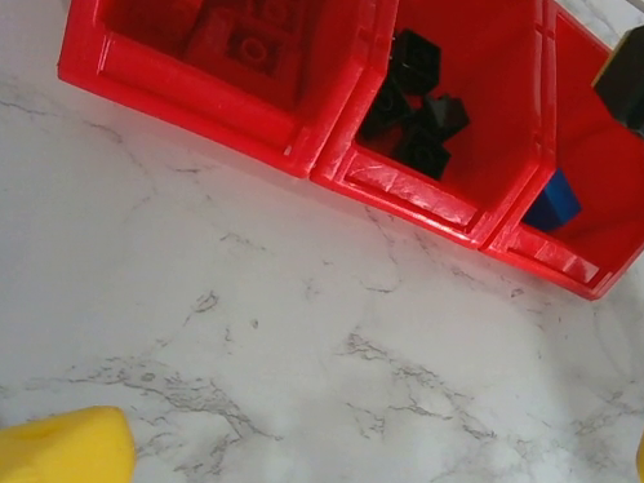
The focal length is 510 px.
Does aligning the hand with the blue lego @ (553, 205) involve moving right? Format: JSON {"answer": true}
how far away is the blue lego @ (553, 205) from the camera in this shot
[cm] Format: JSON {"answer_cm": 36.8}
